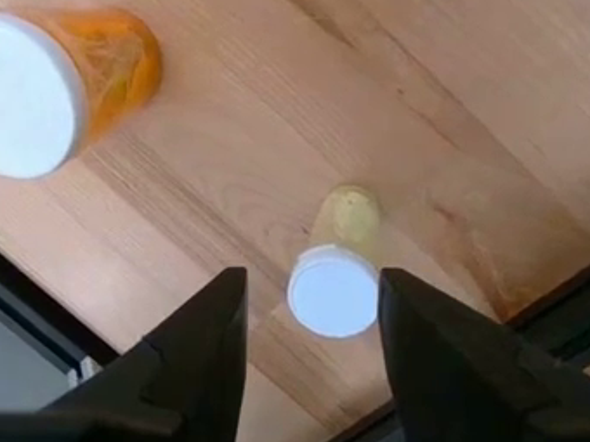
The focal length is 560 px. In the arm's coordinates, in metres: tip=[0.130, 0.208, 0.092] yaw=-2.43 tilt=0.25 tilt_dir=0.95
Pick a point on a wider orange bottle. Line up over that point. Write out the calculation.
Wider orange bottle: at (39, 82)
Where the gripper would land: (365, 134)
Error right in the picture ~ -0.077 m
Error up in the picture ~ 0.030 m
Picture right, in the arm's axes = (cos(yaw), sin(yaw)) = (cos(-2.43), sin(-2.43)) = (-0.757, -0.653)
Picture up, in the arm's axes = (-sin(yaw), cos(yaw)) = (0.653, -0.757)
Move = error right * picture right + error up * picture up = -0.077 * (-0.757, -0.653) + 0.030 * (0.653, -0.757) = (0.078, 0.028) m
New position = tip + move = (0.130, 0.208) + (0.078, 0.028) = (0.208, 0.236) m
Length of the move = sqrt(0.078**2 + 0.028**2) = 0.083 m
Lined up to begin with (within 0.02 m)? 0.083 >= 0.02, so no
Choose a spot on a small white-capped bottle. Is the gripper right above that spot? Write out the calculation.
Small white-capped bottle: at (337, 278)
Where the gripper would land: (365, 134)
Error right in the picture ~ -0.001 m
Error up in the picture ~ -0.021 m
Picture right, in the arm's axes = (cos(yaw), sin(yaw)) = (cos(-2.43), sin(-2.43)) = (-0.757, -0.653)
Picture up, in the arm's axes = (-sin(yaw), cos(yaw)) = (0.653, -0.757)
Move = error right * picture right + error up * picture up = -0.001 * (-0.757, -0.653) + (-0.021) * (0.653, -0.757) = (-0.013, 0.017) m
New position = tip + move = (0.130, 0.208) + (-0.013, 0.017) = (0.117, 0.225) m
Length of the move = sqrt((-0.013)**2 + 0.017**2) = 0.021 m
Lined up (within 0.02 m)? 0.021 >= 0.02, so no
